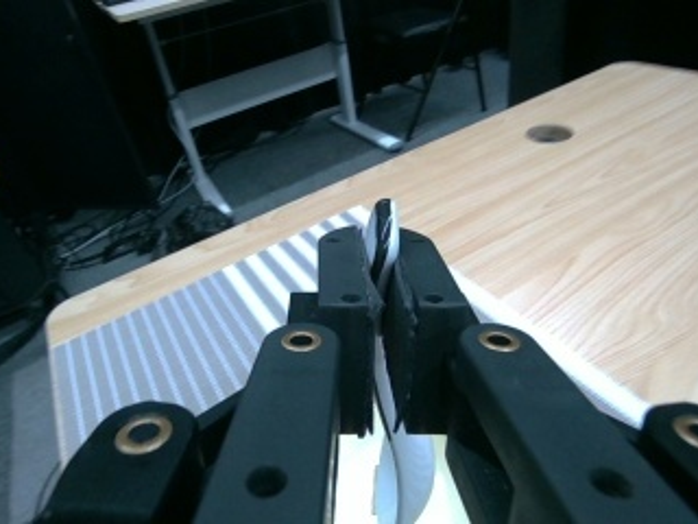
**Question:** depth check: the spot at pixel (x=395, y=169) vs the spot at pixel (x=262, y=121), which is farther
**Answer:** The spot at pixel (x=262, y=121)

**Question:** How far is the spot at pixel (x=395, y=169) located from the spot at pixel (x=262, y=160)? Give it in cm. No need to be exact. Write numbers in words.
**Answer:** One hundred seventy-four centimetres

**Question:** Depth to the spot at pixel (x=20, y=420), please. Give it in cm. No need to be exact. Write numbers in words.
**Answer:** One hundred eighteen centimetres

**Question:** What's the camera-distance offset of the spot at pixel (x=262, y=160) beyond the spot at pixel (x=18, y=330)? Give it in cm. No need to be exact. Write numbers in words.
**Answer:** Seventy-seven centimetres

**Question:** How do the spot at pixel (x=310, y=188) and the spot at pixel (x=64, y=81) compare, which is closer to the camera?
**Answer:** The spot at pixel (x=64, y=81)

